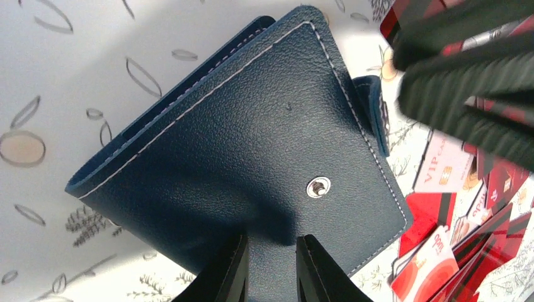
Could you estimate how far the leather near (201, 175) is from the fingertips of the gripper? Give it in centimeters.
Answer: Right now, the leather near (201, 175) is 3.9 cm from the gripper tips.
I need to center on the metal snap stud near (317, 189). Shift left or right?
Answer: The side of the gripper that the metal snap stud near (317, 189) is on is the right.
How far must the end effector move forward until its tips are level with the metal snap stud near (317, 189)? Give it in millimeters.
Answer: The approach-axis offset between the TCP and the metal snap stud near (317, 189) is 6 mm.
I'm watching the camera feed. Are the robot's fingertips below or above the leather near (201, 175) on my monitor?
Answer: The robot's fingertips appear below the leather near (201, 175) in the photo.
